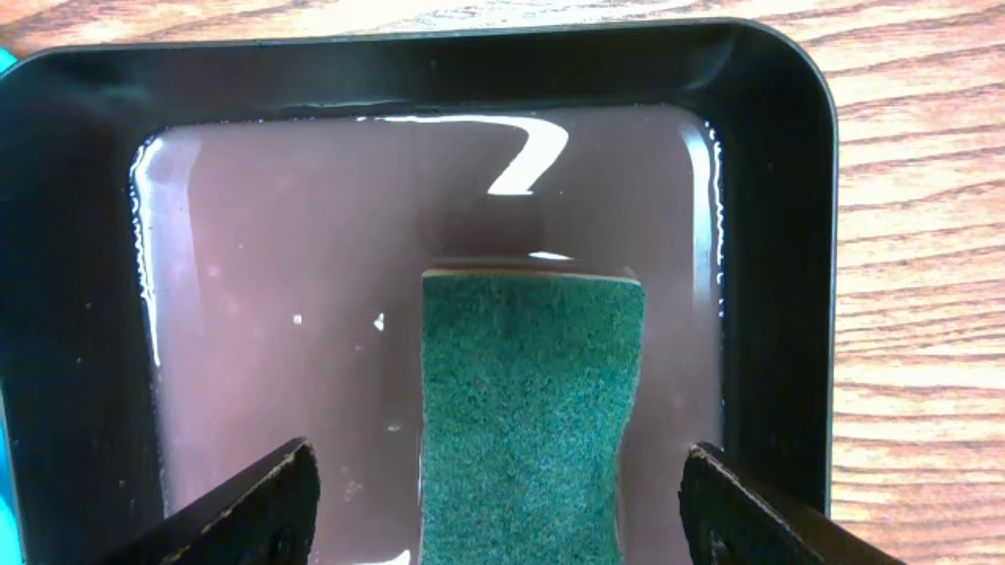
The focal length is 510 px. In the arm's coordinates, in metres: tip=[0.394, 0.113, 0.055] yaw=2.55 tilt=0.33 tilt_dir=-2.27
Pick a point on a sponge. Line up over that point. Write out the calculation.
Sponge: pixel (531, 335)
Going straight down, the gripper lands at: (492, 408)
Error right in the image ≈ 0.009 m
Error up in the image ≈ 0.019 m
Image right, in the arm's axes = (cos(yaw), sin(yaw)) = (cos(2.55), sin(2.55)) = (-0.830, 0.558)
Image up, in the arm's axes = (-sin(yaw), cos(yaw)) = (-0.558, -0.830)
Move = error right * image right + error up * image up = 0.009 * (-0.830, 0.558) + 0.019 * (-0.558, -0.830) = (-0.018, -0.011) m
Target = tip + move = (0.394, 0.113) + (-0.018, -0.011) = (0.376, 0.102) m
Length of the move = sqrt((-0.018)^2 + (-0.011)^2) = 0.021 m
Already lined up (within 0.02 m)? 0.021 >= 0.02, so no
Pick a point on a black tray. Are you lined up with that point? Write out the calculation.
Black tray: pixel (88, 96)
Going straight down, the gripper lands at: (492, 408)
Error right in the image ≈ -0.096 m
Error up in the image ≈ 0.075 m
Image right, in the arm's axes = (cos(yaw), sin(yaw)) = (cos(2.55), sin(2.55)) = (-0.830, 0.558)
Image up, in the arm's axes = (-sin(yaw), cos(yaw)) = (-0.558, -0.830)
Move = error right * image right + error up * image up = -0.096 * (-0.830, 0.558) + 0.075 * (-0.558, -0.830) = (0.038, -0.116) m
Target = tip + move = (0.394, 0.113) + (0.038, -0.116) = (0.432, -0.003) m
Length of the move = sqrt(0.038^2 + (-0.116)^2) = 0.122 m
Lined up (within 0.02 m)? 0.122 >= 0.02, so no
